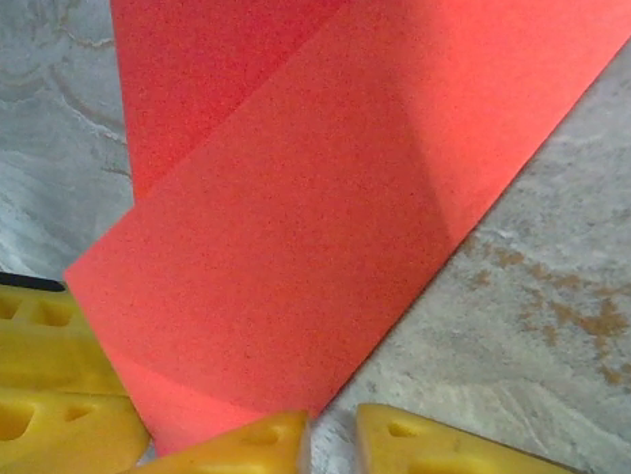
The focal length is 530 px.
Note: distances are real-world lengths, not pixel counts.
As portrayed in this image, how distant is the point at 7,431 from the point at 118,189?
59 mm

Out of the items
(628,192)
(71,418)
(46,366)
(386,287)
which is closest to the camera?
(628,192)

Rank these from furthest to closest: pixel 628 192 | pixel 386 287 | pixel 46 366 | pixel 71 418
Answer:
1. pixel 46 366
2. pixel 71 418
3. pixel 386 287
4. pixel 628 192

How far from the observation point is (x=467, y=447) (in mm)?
73

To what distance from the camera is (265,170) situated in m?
0.081

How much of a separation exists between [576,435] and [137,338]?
8.2 centimetres

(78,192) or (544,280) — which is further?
(78,192)

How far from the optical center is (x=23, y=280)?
0.157 meters

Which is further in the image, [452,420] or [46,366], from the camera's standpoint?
[46,366]

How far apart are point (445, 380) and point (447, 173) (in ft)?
0.104

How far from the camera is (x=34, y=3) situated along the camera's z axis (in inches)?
5.14

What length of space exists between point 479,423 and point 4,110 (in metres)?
0.166

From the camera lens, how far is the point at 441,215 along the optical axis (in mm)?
68

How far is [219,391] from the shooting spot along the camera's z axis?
4.12 inches

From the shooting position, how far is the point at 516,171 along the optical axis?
0.197 feet

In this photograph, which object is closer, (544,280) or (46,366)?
(544,280)

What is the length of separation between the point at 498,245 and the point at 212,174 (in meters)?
0.046

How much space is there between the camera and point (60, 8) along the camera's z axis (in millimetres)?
122

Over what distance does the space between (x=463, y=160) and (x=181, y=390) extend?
0.251ft

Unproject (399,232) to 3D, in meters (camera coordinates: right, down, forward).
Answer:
(0.012, -0.001, 0.073)

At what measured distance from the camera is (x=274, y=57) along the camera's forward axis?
0.078 metres

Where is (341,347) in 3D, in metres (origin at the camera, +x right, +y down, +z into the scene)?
(0.004, 0.018, 0.088)

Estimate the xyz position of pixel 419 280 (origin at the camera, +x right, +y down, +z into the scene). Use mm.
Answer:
(15, 6, 74)
